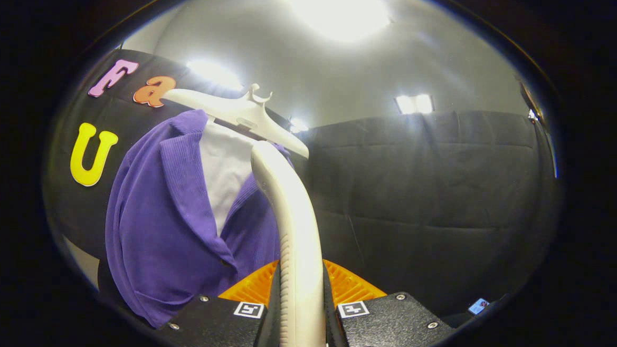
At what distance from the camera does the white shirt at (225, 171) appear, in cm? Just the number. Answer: 27.4
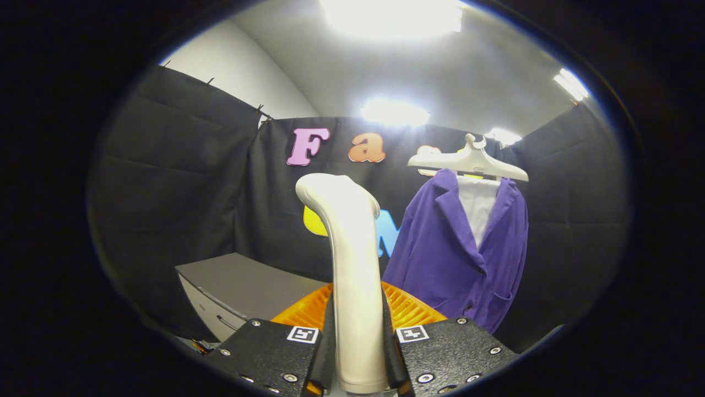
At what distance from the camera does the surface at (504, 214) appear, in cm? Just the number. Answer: 31.7
